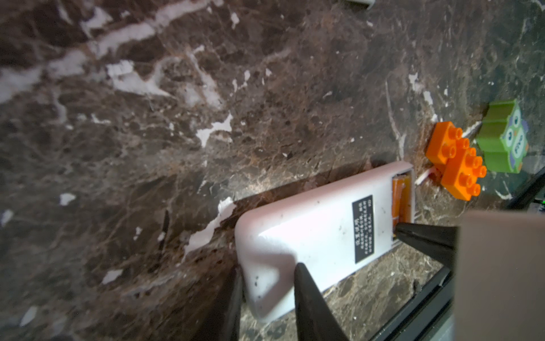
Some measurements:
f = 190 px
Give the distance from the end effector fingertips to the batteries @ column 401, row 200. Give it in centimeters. About 10.2 cm.
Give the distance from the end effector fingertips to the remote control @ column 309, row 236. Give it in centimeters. About 2.9 cm.
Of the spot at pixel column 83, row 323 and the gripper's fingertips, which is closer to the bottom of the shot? The spot at pixel column 83, row 323.
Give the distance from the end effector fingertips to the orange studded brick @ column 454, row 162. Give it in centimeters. About 17.8 cm.
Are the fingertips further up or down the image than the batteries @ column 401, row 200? Down.
